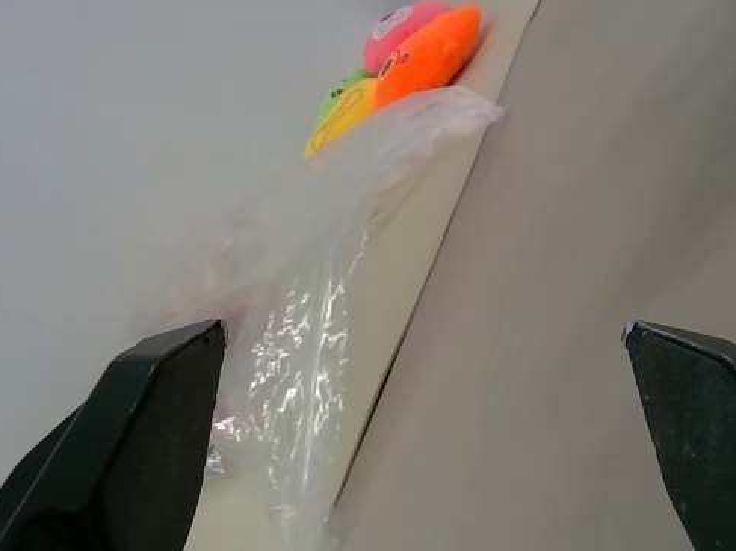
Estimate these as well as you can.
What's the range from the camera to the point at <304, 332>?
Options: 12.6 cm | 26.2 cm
26.2 cm
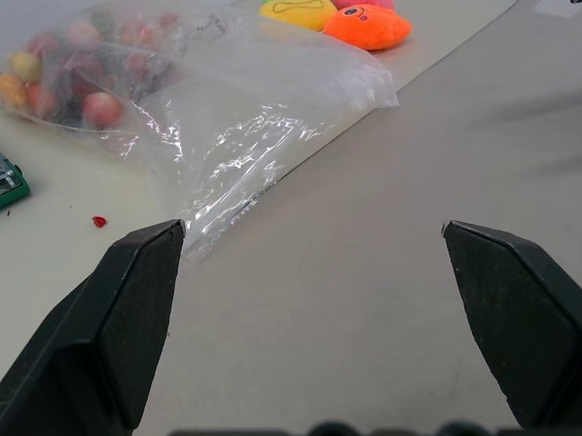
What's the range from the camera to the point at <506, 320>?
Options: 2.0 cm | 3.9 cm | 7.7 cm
7.7 cm
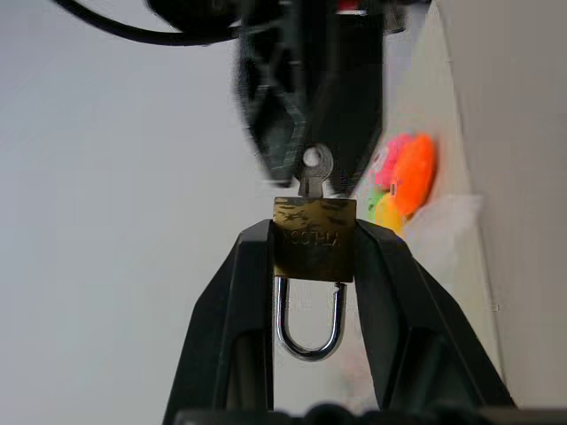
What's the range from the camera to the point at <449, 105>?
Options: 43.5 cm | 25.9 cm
43.5 cm
